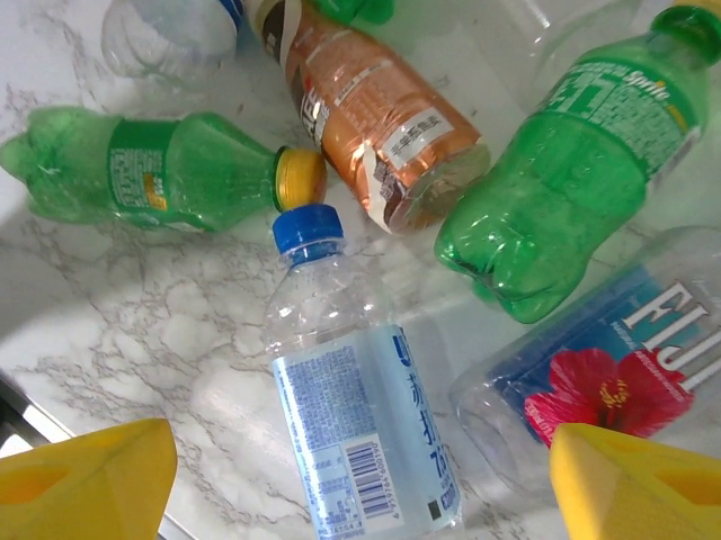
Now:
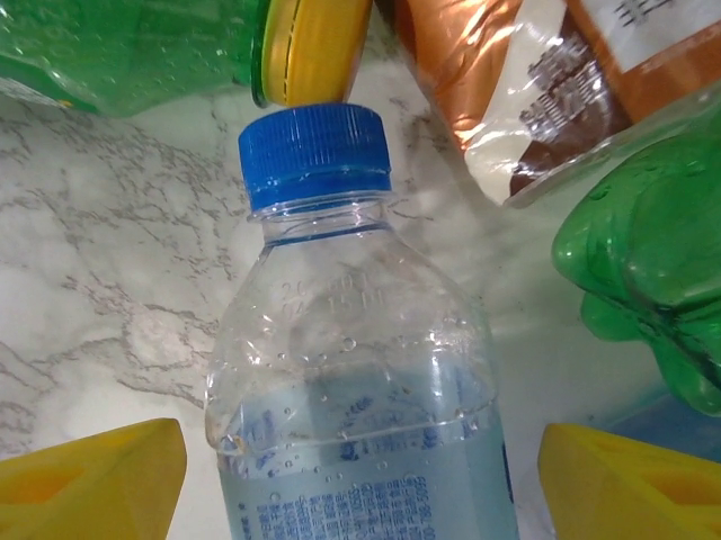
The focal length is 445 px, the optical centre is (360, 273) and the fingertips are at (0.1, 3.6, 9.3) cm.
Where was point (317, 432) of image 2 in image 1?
[307, 334]
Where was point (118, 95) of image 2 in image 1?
[224, 219]
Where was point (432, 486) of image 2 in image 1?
[355, 349]
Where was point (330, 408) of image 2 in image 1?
[313, 325]
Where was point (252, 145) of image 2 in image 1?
[278, 228]
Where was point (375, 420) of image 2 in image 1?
[331, 326]
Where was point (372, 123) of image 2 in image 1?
[328, 209]
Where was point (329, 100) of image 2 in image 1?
[306, 203]
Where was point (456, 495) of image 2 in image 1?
[368, 354]
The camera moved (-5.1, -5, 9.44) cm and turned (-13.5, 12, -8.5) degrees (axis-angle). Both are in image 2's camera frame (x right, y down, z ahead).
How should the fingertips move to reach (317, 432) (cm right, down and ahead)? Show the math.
Same point in image 1: (307, 334)
Lens distortion: small
Corrected for the turn = (307, 334) rotated by (13.5, -12, 8.5) degrees = (208, 213)
Disparity in y = 213 - 432 = -219 px
Pixels from centre = 213 - 273 = -60 px
Depth = (focal length · move down - pixels from centre · move ahead) / disparity = (445 · (-5) - (-60) · 9.44) / (-219) = (-2225 - (-566.4)) / (-219) = -1658.6 / (-219) = 7.6 cm
Right of the camera = (x - centre x) · depth / focal length = (317 - 360) · 7.6 / 445 = -0.7 cm
Down from the camera = (y - centre y) · depth / focal length = (432 - 273) · 7.6 / 445 = 2.7 cm
Offset = (right, down, depth) - fingertips = (-0.7, 2.7, 7.6) - (0.1, 3.6, 9.3) = (-0.8, -0.9, -1.7) cm
Between the fingers? maybe
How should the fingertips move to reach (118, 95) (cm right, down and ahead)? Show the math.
Same point in image 1: (224, 219)
Lens distortion: small
Corrected for the turn = (224, 219) rotated by (13.5, -12, 8.5) degrees = (120, 65)
Disparity in y = 65 - 95 = -30 px
Pixels from centre = 65 - 273 = -208 px
Depth = (focal length · move down - pixels from centre · move ahead) / disparity = (445 · (-5) - (-208) · 9.44) / (-30) = (-2225 - (-1963.52)) / (-30) = -261.48 / (-30) = 8.7 cm
Right of the camera = (x - centre x) · depth / focal length = (118 - 360) · 8.7 / 445 = -4.7 cm
Down from the camera = (y - centre y) · depth / focal length = (95 - 273) · 8.7 / 445 = -3.5 cm
Offset = (right, down, depth) - fingertips = (-4.7, -3.5, 8.7) - (0.1, 3.6, 9.3) = (-4.8, -7.1, -0.6) cm
Between the fingers? no
